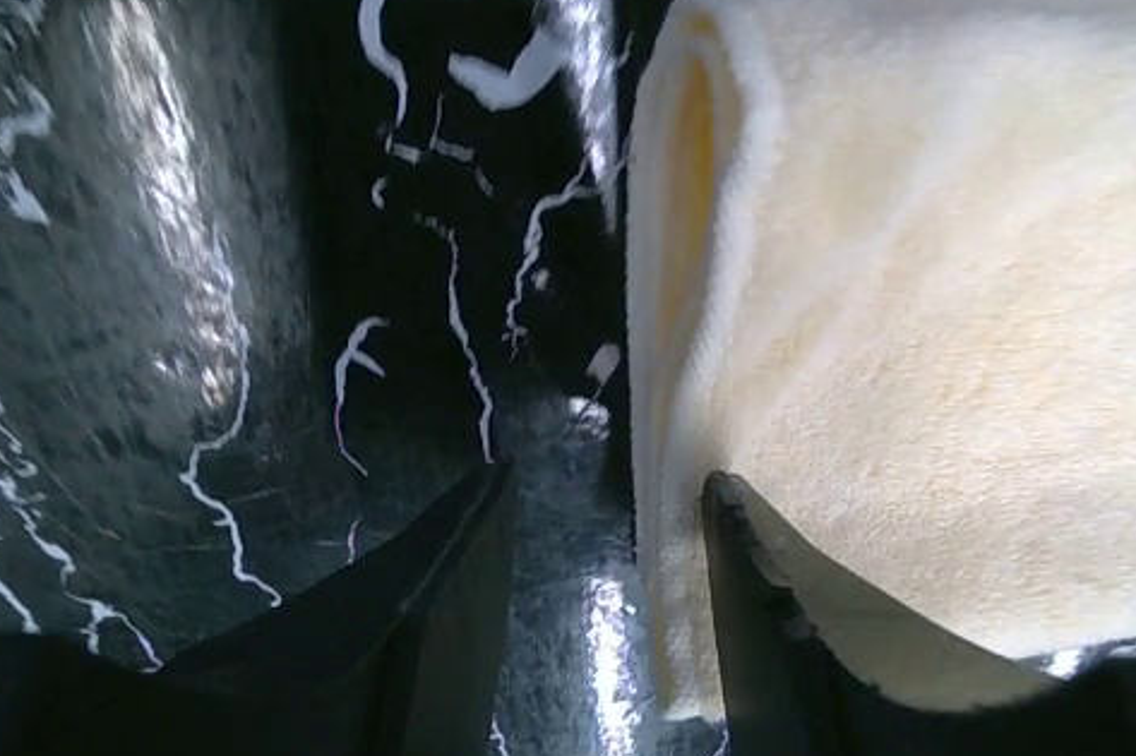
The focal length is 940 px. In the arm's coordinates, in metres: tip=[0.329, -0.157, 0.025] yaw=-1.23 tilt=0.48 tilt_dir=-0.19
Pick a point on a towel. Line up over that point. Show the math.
Towel: pixel (1009, 224)
Where the gripper would land: (590, 456)
Offset right in the picture ≈ 0.057 m
Offset up in the picture ≈ 0.044 m
Picture right, in the arm's axes = (cos(yaw), sin(yaw)) = (cos(-1.23), sin(-1.23)) = (0.334, -0.942)
Picture up, in the arm's axes = (-sin(yaw), cos(yaw)) = (0.942, 0.334)
Move = offset right · picture right + offset up · picture up = 0.057 · (0.334, -0.942) + 0.044 · (0.942, 0.334) = (0.060, -0.039) m
New position = tip + move = (0.329, -0.157) + (0.060, -0.039) = (0.389, -0.196) m
Length of the move = √(0.060² + (-0.039)²) = 0.072 m
Lined up already (within 0.02 m)? 0.072 ≥ 0.02, so no
